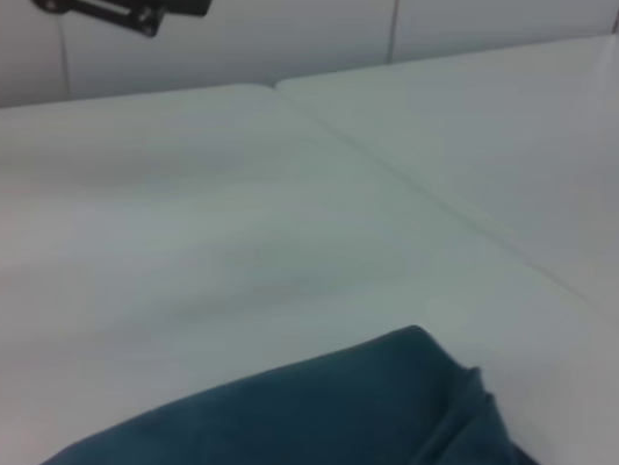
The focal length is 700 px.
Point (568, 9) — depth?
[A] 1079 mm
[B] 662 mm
A
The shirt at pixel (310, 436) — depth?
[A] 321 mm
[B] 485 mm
A
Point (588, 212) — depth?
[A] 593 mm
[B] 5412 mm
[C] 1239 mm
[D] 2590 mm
A
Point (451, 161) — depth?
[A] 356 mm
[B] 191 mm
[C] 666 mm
C
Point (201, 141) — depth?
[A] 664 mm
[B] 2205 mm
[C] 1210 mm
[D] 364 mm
A
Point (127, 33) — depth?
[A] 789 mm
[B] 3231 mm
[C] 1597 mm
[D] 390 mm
A
